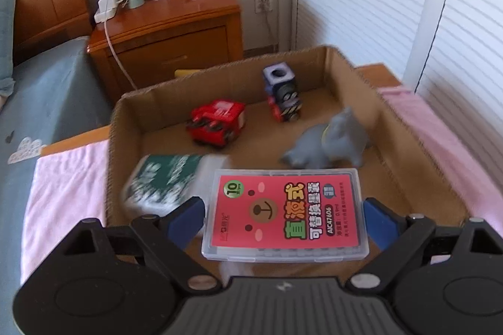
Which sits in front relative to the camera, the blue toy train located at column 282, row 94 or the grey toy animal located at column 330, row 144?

The grey toy animal, by the look of it.

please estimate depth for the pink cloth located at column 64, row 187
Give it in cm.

Estimated at 25 cm.

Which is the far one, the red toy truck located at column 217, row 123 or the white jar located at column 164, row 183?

The red toy truck lies farther out.

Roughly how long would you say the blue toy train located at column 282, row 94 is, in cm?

I make the blue toy train located at column 282, row 94 about 6 cm.

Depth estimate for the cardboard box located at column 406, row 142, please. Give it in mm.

The cardboard box located at column 406, row 142 sits about 219 mm away.

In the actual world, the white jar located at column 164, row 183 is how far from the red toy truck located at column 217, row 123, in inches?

Best guess: 4 in.

